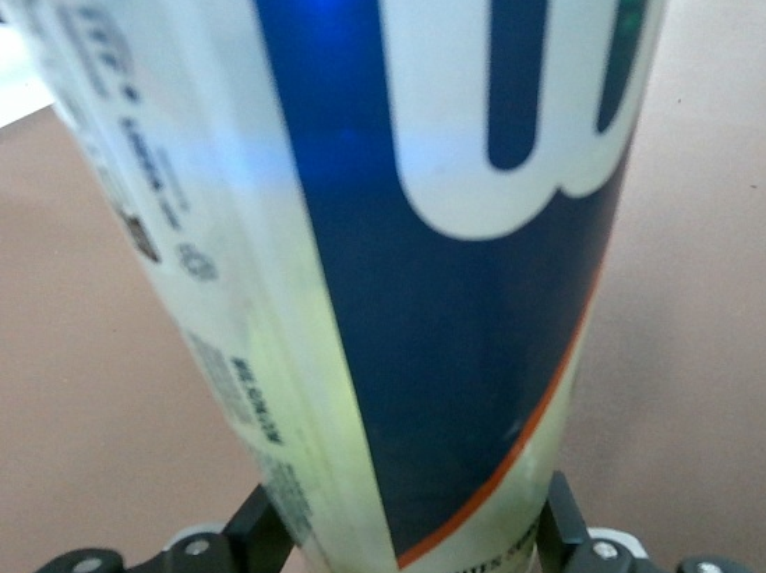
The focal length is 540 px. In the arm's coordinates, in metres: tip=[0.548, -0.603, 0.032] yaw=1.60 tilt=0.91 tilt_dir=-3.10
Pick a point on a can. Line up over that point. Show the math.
Can: at (357, 167)
Going straight down, the gripper lands at: (423, 557)
Gap right in the picture ≈ 0.004 m
Gap up in the picture ≈ -0.027 m (as if seen from straight overhead; perspective puts the point's pixel above the landing spot)
Picture right, in the arm's axes = (cos(yaw), sin(yaw)) = (cos(1.60), sin(1.60)) = (-0.029, 1.000)
Picture up, in the arm's axes = (-sin(yaw), cos(yaw)) = (-1.000, -0.029)
Move = gap right × picture right + gap up × picture up = 0.004 × (-0.029, 1.000) + (-0.027) × (-1.000, -0.029) = (0.027, 0.005) m
Goal = tip + move = (0.548, -0.603) + (0.027, 0.005) = (0.575, -0.598) m
Distance to move = √(0.027² + 0.005²) = 0.027 m
Lined up already (within 0.02 m)? 0.027 ≥ 0.02, so no
